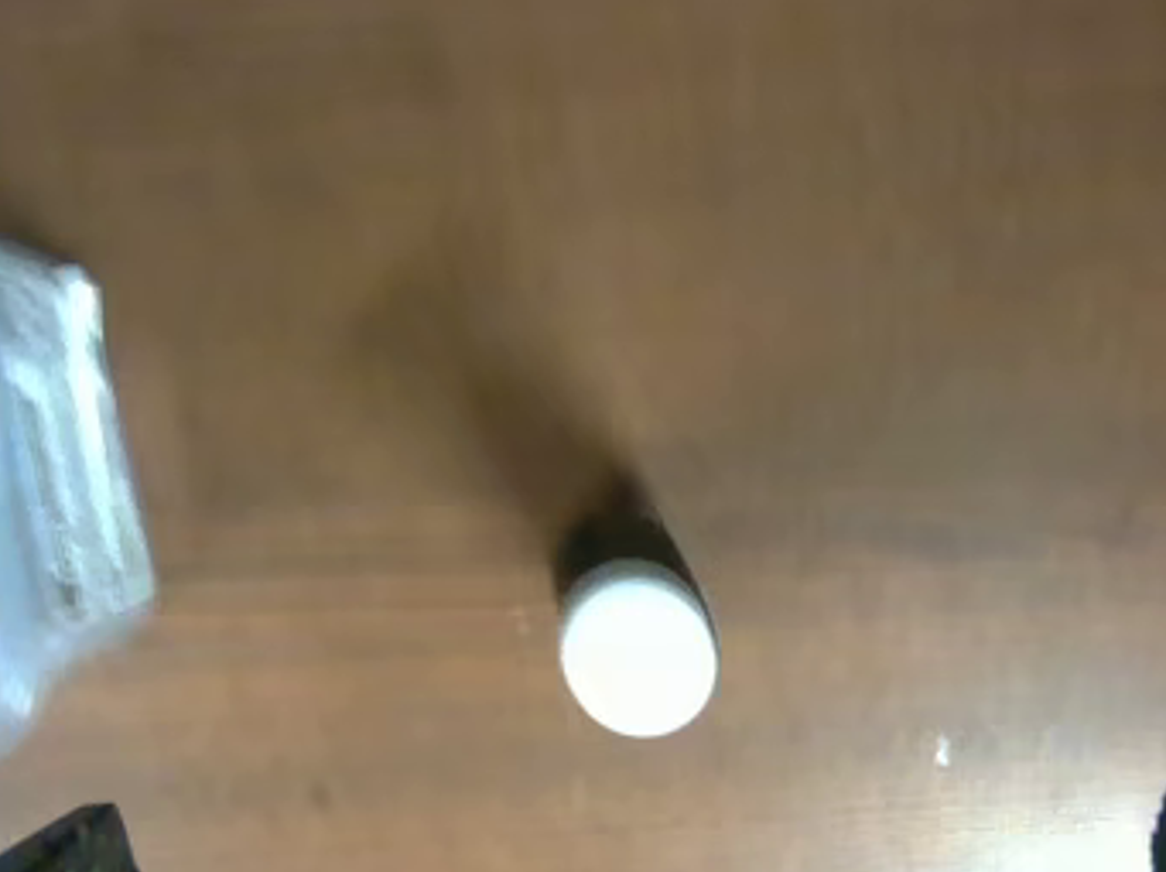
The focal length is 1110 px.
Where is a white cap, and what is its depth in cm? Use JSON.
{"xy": [637, 641], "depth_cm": 23.1}
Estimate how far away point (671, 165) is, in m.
0.324
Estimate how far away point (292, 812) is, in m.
0.336
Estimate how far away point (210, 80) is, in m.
0.326
